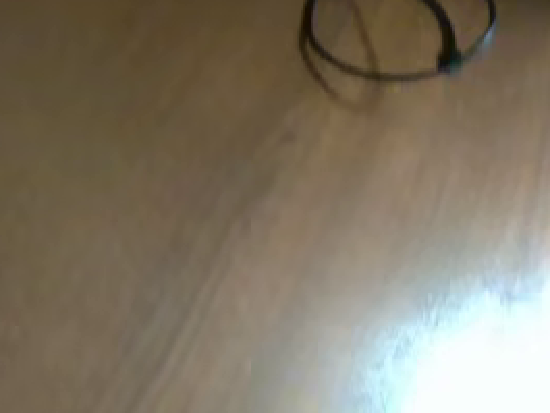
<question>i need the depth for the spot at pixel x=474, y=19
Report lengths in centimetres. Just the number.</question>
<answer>66.7</answer>
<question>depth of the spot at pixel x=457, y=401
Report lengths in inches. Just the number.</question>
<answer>17.3</answer>
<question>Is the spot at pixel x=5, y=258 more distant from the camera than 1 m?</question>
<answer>no</answer>
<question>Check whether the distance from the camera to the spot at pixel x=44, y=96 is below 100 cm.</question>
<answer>yes</answer>
